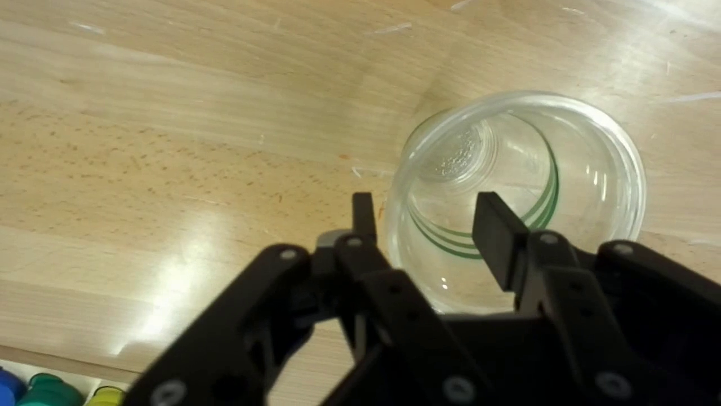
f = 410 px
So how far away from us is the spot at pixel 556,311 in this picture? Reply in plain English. From the lens, the spot at pixel 556,311 is about 8.8 cm away.
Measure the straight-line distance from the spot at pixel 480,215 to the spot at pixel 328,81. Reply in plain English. In the real scene, the spot at pixel 480,215 and the spot at pixel 328,81 are separated by 12.7 cm, point to point.
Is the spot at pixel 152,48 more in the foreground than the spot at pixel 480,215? No.
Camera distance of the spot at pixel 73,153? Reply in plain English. The spot at pixel 73,153 lies at roughly 25.5 cm from the camera.
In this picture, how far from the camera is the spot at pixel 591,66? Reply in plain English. By my estimate, the spot at pixel 591,66 is 25.0 cm from the camera.
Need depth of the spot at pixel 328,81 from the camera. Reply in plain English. The camera is separated from the spot at pixel 328,81 by 24.5 cm.
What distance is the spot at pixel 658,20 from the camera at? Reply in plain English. In this image, the depth of the spot at pixel 658,20 is roughly 24.1 cm.
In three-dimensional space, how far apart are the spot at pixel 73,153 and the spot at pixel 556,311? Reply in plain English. The actual distance between the spot at pixel 73,153 and the spot at pixel 556,311 is close to 28.1 cm.
